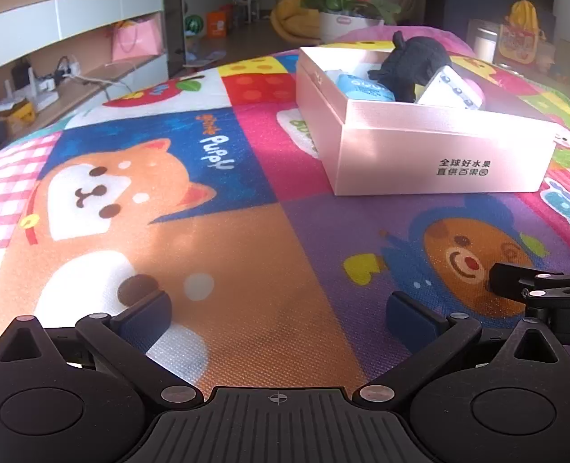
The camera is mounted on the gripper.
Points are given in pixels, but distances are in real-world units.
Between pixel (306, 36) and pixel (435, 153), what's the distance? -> ~1.751 m
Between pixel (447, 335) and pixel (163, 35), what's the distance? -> ~2.515 m
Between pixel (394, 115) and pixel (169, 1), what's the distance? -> ~2.591 m
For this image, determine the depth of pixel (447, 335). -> 0.084 m, roughly.
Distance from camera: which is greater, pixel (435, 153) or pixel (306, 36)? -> My answer is pixel (306, 36).
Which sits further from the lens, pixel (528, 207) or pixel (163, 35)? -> Pixel (163, 35) is more distant.
